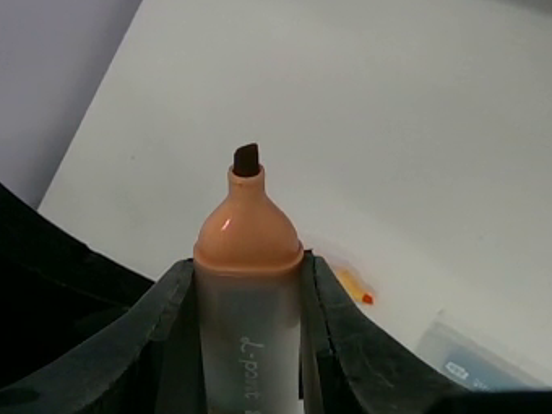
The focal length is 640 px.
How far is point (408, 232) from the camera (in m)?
0.39
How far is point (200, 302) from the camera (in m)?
0.14
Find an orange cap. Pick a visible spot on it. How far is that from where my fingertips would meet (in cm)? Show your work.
Where the fingertips would meet: at (251, 273), depth ≈ 14.9 cm
Orange cap: at (247, 237), depth ≈ 13.2 cm
Forward = object depth − fingertip depth = 13.2 − 14.9 = -1.7 cm
Right of the fingertips ≈ 0.0 cm
Down from the fingertips ≈ -0.9 cm
Straight-line distance = √(forward² + right² + down²) = √((-1.7)² + 0.0² + (-0.9)²) = 1.9 cm
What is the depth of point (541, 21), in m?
0.37
